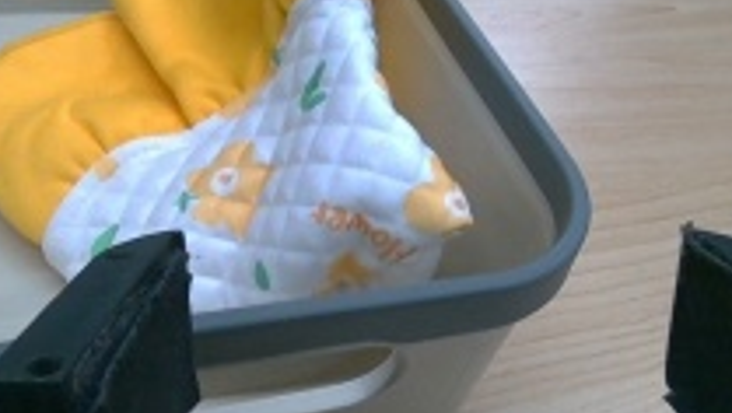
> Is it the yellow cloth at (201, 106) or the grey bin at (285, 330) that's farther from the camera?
yellow cloth
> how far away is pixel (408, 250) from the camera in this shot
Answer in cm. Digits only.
19.9
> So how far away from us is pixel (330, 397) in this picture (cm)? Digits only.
17.4
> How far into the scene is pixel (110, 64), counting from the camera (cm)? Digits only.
27.1
